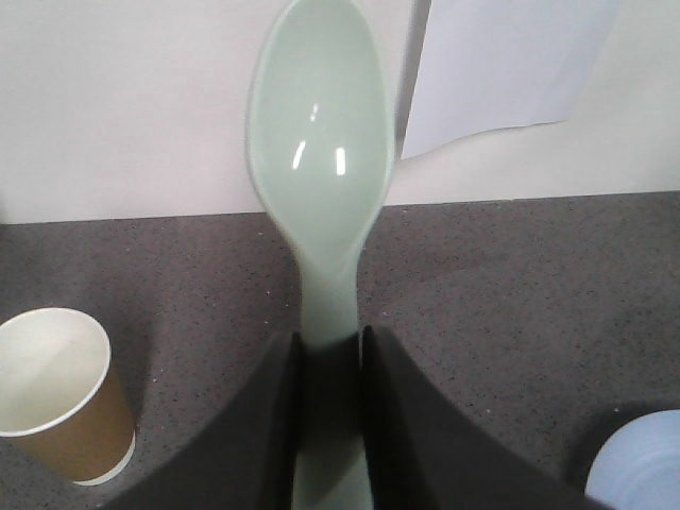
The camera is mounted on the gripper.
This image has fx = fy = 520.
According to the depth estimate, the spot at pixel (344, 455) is 111 mm from the camera.
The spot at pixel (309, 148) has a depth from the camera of 130 mm.
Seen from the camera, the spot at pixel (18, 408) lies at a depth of 351 mm.
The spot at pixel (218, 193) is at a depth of 609 mm.
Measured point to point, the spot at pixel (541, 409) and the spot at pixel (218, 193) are 400 mm apart.
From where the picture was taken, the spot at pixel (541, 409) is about 461 mm away.
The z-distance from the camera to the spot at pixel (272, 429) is 77 mm.
